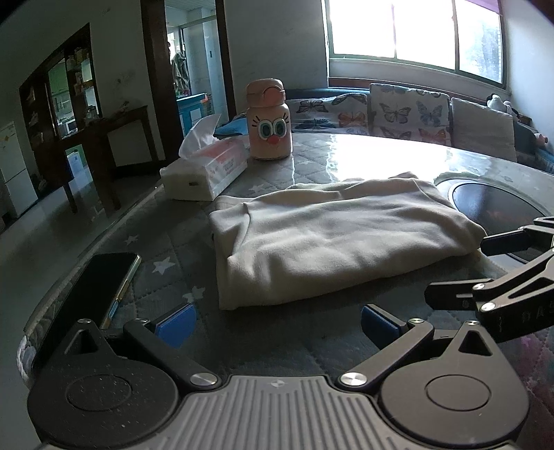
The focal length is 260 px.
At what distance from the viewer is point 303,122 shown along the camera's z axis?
159.9 cm

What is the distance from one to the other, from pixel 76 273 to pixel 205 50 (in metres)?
4.235

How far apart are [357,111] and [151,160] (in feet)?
6.910

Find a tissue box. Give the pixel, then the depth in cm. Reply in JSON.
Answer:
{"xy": [208, 173], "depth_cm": 32.4}

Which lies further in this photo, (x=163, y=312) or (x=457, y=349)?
(x=163, y=312)

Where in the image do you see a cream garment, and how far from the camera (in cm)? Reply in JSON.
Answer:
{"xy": [329, 239], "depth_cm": 23.0}

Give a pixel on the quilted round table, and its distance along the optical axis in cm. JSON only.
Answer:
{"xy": [166, 256], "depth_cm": 25.9}

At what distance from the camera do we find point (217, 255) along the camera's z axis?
23.1 centimetres

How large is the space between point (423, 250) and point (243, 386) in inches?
7.92

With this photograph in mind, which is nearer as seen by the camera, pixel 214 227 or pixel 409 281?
pixel 409 281

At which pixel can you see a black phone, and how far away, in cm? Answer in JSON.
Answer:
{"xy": [94, 287], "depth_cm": 21.0}

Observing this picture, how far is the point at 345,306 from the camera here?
19.2cm

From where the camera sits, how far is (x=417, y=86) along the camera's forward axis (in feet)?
6.020

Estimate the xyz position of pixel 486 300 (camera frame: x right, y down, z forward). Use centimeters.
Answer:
(11.1, 3.1, 10.3)

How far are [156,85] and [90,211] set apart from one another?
4.711ft

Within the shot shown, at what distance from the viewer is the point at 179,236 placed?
0.941ft

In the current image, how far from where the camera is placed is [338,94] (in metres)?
1.634

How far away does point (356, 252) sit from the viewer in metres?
0.207

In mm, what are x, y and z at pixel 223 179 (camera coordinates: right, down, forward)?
(-83, -93, 363)

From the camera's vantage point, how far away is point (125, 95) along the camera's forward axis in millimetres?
1993

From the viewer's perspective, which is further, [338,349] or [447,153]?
[447,153]

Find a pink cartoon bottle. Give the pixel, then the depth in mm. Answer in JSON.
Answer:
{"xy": [269, 121], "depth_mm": 417}
